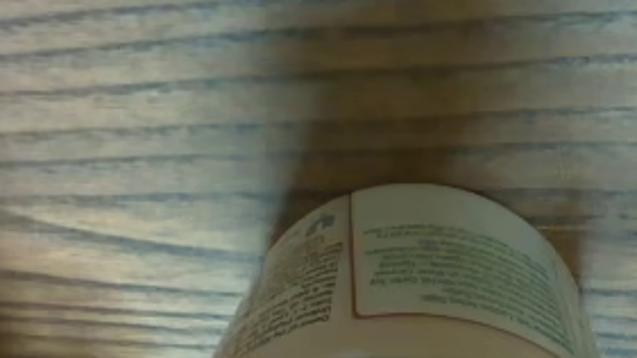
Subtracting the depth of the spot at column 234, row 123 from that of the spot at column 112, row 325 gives 2 centimeters.
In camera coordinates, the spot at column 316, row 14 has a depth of 13 centimeters.
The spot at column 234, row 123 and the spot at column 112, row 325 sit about 6 centimeters from each other.
